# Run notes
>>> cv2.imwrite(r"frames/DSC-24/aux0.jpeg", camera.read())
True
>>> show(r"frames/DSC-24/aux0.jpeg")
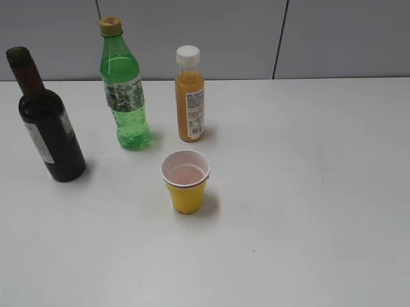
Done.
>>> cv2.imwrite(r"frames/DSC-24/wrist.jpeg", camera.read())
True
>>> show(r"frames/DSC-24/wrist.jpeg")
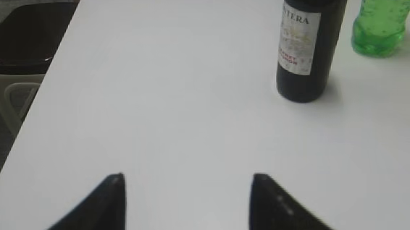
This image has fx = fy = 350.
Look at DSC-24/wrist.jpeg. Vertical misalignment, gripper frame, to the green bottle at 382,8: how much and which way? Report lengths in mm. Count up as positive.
29

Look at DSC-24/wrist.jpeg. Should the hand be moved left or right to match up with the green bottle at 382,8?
right

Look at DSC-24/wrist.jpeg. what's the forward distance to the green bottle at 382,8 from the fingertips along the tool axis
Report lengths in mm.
360

